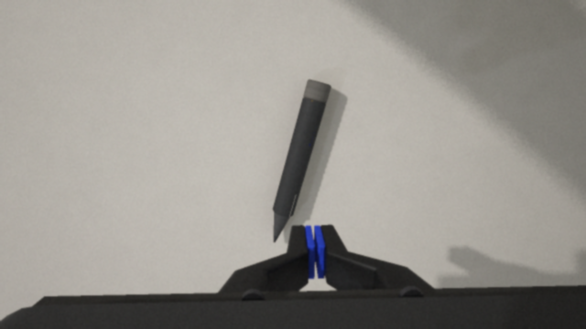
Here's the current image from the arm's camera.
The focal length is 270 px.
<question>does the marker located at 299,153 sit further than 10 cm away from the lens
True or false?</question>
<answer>true</answer>
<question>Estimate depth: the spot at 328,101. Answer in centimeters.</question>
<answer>about 21.2 cm</answer>
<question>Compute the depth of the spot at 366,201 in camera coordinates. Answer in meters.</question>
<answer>about 0.234 m</answer>
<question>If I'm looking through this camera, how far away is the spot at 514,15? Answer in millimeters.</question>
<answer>about 195 mm</answer>
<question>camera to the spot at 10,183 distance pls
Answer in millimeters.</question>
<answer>about 231 mm</answer>
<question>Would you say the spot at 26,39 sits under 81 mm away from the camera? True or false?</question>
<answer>false</answer>
